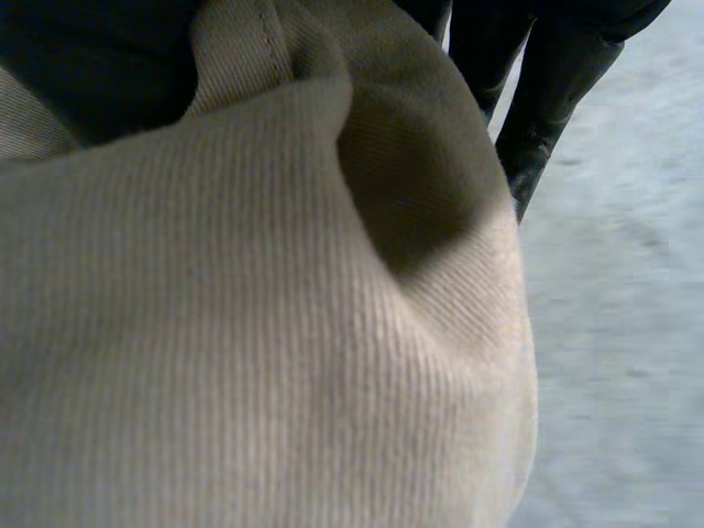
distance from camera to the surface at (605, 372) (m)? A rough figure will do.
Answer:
Around 0.45 m.
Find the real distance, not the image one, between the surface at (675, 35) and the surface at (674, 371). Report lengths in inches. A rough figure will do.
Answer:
Approximately 16 in.
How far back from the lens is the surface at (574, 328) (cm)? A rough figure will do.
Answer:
46 cm, roughly.
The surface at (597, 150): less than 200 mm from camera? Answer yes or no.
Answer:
no
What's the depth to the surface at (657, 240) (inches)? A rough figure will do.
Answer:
The depth is 19 in.
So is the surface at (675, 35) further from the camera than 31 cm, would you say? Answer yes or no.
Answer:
yes
